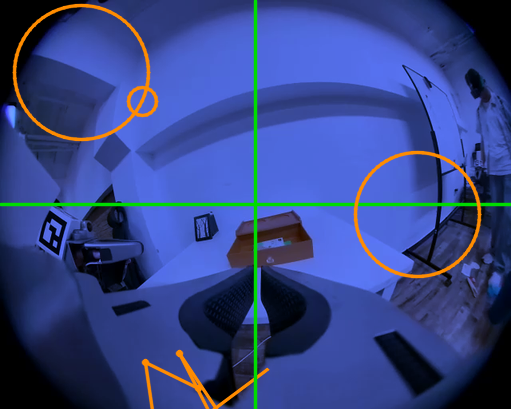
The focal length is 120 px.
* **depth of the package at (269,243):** 0.439 m
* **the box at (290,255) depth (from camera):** 0.332 m
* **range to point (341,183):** 0.754 m
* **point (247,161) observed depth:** 0.782 m
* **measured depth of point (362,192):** 0.750 m
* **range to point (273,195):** 0.805 m
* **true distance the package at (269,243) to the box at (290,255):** 0.119 m
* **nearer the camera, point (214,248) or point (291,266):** Point (291,266)
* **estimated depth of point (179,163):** 0.823 m
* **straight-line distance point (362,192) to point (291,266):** 0.873 m
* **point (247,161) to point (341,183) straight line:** 0.685 m
